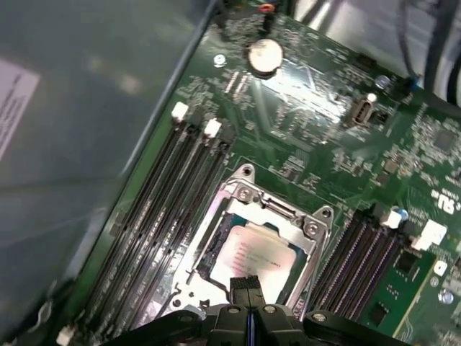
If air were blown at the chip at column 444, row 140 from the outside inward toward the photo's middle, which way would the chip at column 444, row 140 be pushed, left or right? Left.
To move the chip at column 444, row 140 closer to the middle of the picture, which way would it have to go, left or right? Left.
